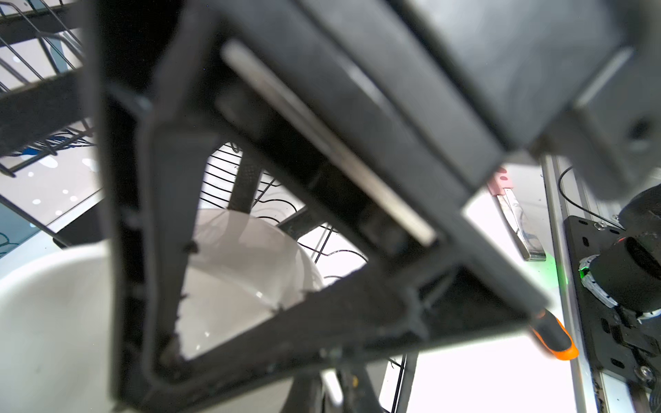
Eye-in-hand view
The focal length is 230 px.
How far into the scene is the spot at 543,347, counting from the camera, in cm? 24.6 cm
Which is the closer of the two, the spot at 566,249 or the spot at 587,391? the spot at 587,391
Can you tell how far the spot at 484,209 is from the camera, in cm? 36.5 cm
